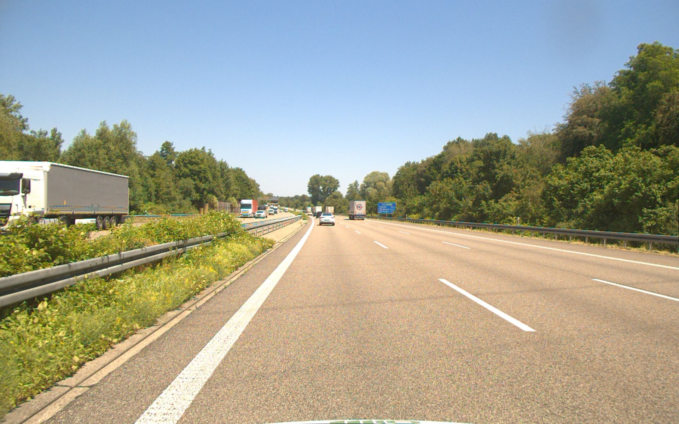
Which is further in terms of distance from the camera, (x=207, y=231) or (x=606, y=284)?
(x=207, y=231)

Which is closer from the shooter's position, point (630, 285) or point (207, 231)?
point (630, 285)

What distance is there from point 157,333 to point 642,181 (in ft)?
99.9

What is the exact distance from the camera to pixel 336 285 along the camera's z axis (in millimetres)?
12113

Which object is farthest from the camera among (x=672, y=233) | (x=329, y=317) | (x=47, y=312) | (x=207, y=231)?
(x=672, y=233)

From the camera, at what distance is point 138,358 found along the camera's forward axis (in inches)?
236

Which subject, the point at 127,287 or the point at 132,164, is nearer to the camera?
the point at 127,287

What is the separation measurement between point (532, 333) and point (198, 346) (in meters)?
4.13

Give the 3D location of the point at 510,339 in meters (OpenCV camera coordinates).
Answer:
(2.02, 1.53, 6.96)

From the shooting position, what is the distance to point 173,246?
1210 cm

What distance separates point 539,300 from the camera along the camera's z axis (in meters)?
10.1

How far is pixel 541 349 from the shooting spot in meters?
6.47

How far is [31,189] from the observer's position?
1233 inches

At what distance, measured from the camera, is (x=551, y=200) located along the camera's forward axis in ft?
147

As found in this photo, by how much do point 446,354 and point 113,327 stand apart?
150 inches

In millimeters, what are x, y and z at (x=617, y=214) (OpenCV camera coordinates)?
(16187, 339, 33868)

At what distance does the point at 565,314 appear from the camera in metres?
8.66

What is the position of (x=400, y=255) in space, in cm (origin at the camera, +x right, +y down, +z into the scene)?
(196, 160, 2027)

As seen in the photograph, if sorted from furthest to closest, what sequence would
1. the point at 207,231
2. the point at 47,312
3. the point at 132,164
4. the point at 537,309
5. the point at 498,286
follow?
the point at 132,164
the point at 207,231
the point at 498,286
the point at 537,309
the point at 47,312

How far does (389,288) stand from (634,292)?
4749mm

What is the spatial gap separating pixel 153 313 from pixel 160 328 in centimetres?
21

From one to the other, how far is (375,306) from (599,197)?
29.7 m

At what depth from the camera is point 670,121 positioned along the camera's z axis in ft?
175
